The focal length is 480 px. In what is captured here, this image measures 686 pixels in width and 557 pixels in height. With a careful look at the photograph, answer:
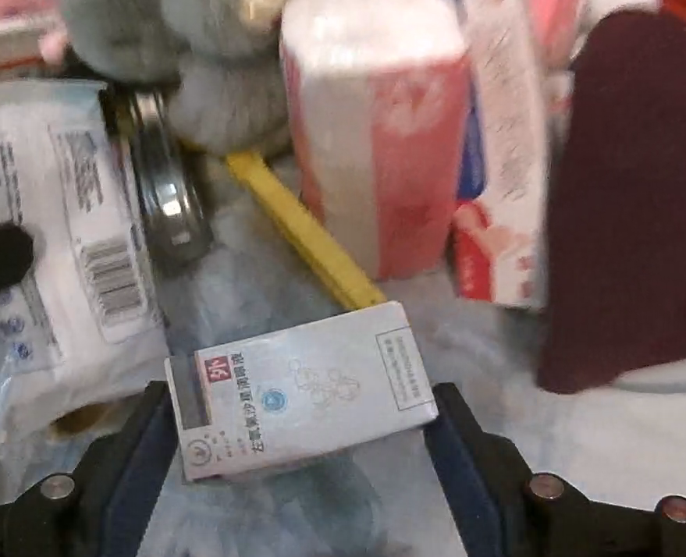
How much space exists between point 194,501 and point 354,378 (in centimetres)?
8.9

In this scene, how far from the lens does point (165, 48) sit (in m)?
0.16

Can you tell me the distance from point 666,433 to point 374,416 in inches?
5.77

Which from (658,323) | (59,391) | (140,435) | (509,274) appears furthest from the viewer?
(509,274)

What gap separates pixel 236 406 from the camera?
10.1 centimetres

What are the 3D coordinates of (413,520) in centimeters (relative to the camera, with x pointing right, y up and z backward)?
(2.5, -8.2, -14.9)

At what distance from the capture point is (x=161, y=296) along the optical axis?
18.9 cm

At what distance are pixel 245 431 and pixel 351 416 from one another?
23mm

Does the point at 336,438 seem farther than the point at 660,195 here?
No

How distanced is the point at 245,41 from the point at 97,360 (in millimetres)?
113

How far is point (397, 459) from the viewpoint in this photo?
0.16 metres

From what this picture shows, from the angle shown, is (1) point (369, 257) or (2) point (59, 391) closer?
(2) point (59, 391)

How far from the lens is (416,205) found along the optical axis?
16.1 cm

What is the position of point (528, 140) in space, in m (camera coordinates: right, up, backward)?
(0.067, 0.048, -0.158)

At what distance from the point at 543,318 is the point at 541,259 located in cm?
3.0

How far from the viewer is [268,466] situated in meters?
0.10

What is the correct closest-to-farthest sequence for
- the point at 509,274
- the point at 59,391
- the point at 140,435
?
1. the point at 140,435
2. the point at 59,391
3. the point at 509,274

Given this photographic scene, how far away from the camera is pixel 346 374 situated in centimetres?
10.6

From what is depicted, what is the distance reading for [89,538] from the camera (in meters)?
0.06

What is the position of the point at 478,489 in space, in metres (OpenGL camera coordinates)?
(0.025, -0.038, -0.080)

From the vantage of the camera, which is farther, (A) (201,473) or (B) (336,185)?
(B) (336,185)

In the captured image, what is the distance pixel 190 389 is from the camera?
0.10 meters

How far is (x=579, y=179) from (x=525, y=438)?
95 mm
